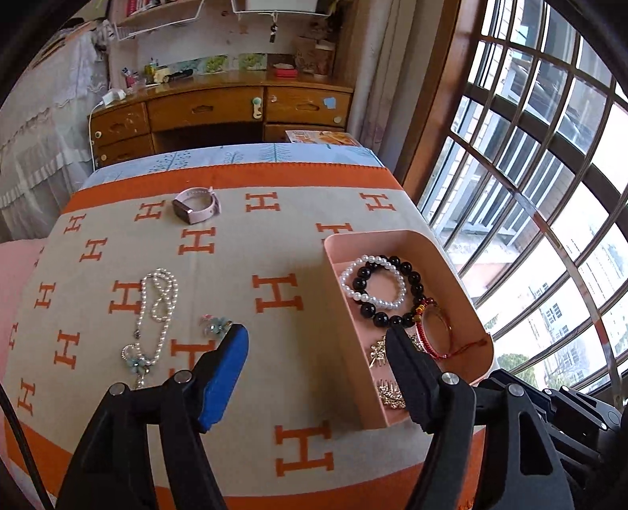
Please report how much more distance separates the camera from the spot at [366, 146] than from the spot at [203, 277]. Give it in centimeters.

Depth-wise, the spot at [366, 146] exceeds the spot at [203, 277] by 73.6 centimeters.

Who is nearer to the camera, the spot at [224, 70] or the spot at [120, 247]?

In this photo, of the spot at [224, 70] and the spot at [120, 247], the one closer to the camera is the spot at [120, 247].

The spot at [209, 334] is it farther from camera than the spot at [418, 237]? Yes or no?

no

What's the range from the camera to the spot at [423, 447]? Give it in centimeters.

The scene depth at the spot at [423, 447] is 14.9 centimeters.

